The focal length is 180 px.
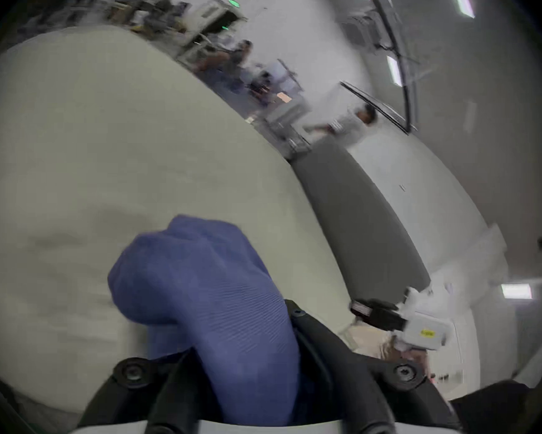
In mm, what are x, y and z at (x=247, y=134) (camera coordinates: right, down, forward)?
(-163, -574, 1146)

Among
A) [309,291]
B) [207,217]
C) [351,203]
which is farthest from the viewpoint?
[351,203]

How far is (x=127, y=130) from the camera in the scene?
29.7cm

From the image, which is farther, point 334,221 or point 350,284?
point 334,221

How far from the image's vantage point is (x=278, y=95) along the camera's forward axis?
6352 millimetres

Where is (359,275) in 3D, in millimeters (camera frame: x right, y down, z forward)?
(540, 352, 959)

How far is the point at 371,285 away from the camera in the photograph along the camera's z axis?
0.896m

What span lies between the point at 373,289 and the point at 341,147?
113.0 cm

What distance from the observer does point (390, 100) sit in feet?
18.350

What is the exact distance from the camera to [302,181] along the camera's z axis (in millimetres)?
1513

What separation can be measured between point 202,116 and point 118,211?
0.672 meters

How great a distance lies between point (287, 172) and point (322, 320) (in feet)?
3.772

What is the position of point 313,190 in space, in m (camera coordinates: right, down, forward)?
(0.347, -0.216, 1.403)

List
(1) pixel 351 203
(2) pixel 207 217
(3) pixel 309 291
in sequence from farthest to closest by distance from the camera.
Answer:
(1) pixel 351 203 > (3) pixel 309 291 > (2) pixel 207 217

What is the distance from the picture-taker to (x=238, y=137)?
0.933 metres

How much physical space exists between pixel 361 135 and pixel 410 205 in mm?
4045

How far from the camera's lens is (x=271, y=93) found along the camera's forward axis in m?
6.206

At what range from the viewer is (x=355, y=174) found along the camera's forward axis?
3.962 ft

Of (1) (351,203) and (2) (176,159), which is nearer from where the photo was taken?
(2) (176,159)

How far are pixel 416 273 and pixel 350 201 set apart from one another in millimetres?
648

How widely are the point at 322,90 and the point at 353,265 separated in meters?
7.999

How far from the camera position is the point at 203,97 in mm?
910
